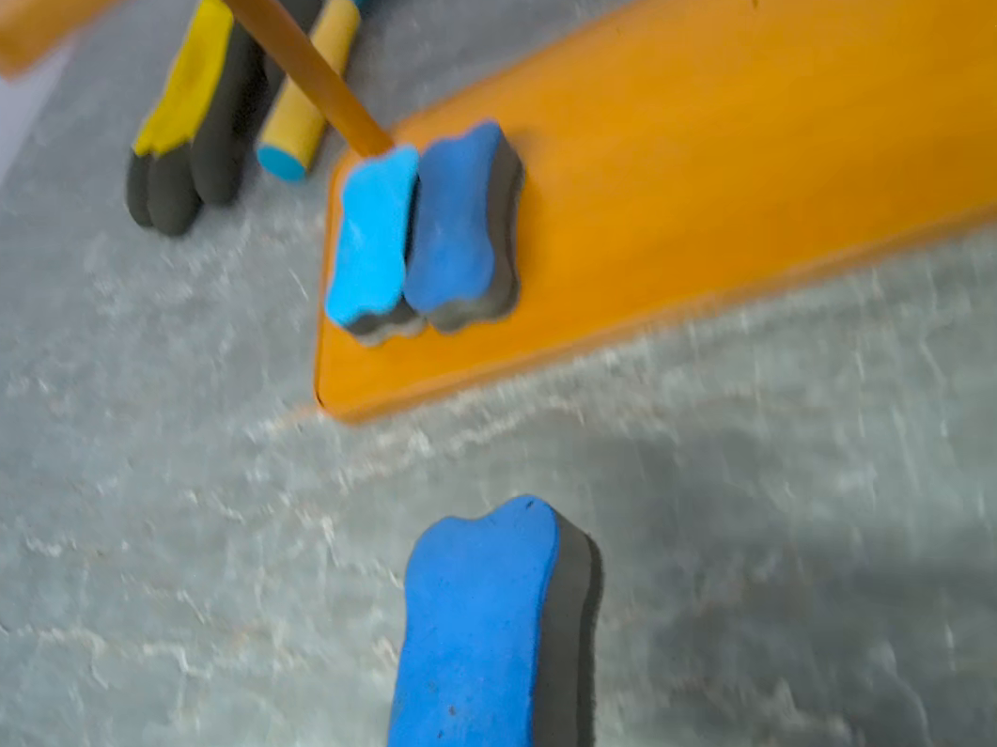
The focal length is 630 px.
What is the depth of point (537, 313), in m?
0.223
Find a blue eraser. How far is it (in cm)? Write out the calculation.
Pixel: (459, 277)
Opposite edges: (459, 329), (468, 131)
Apparent size = √((468 - 459)² + (329 - 131)²) = 198 px
Real size ≈ 7.1 cm
Distance = focal length · real size / apparent size = 630 · 7.1 / 198 = 22.6 cm
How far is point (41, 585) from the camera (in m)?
0.314
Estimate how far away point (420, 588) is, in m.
0.122
